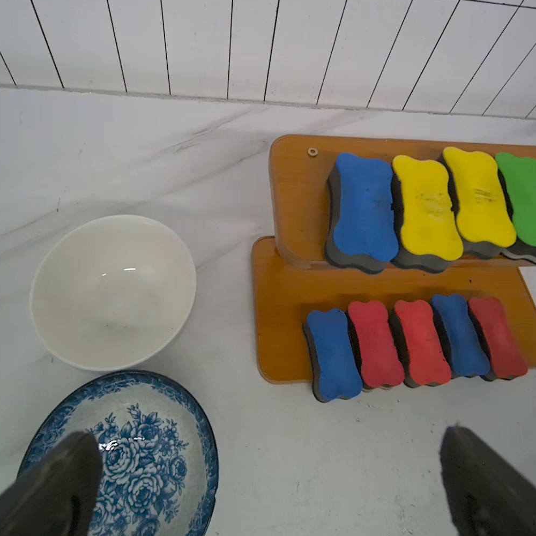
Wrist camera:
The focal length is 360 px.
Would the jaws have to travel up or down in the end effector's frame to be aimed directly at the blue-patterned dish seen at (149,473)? You'd move down.
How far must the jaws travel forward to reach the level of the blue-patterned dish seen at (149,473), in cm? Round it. Roughly 10cm ahead of the tips.
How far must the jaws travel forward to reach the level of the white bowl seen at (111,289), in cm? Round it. Roughly 20cm ahead of the tips.
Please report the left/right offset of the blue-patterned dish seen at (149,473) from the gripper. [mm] 79mm to the left or so.
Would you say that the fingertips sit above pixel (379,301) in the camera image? No.
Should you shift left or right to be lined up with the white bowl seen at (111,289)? Left, as far as I can tell.
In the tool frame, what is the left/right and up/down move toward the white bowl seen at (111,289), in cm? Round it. Shift 13cm to the left and 9cm down.
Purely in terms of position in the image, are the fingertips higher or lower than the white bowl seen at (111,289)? The fingertips are lower in the image.
